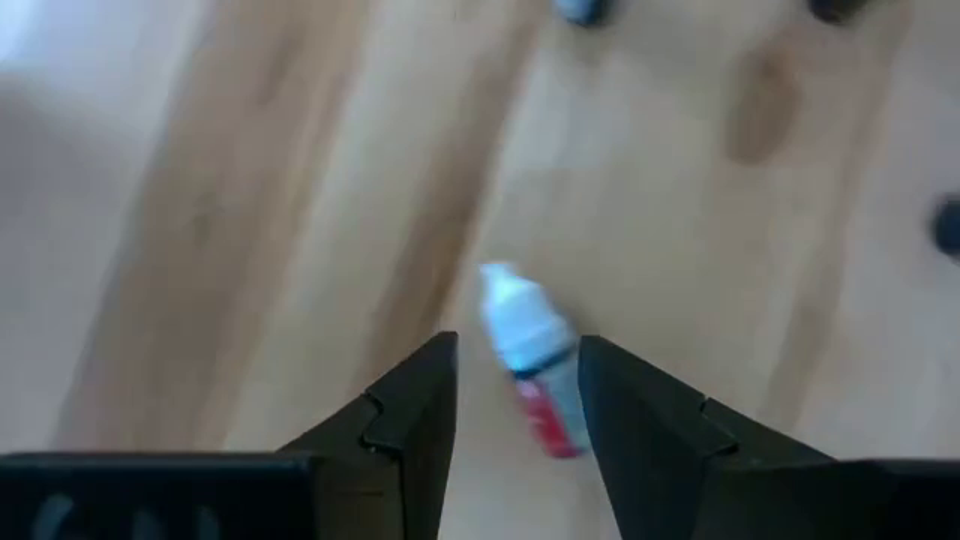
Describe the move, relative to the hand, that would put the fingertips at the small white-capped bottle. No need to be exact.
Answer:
Right by 0 centimeters, then up by 0 centimeters, then forward by 1 centimeter.
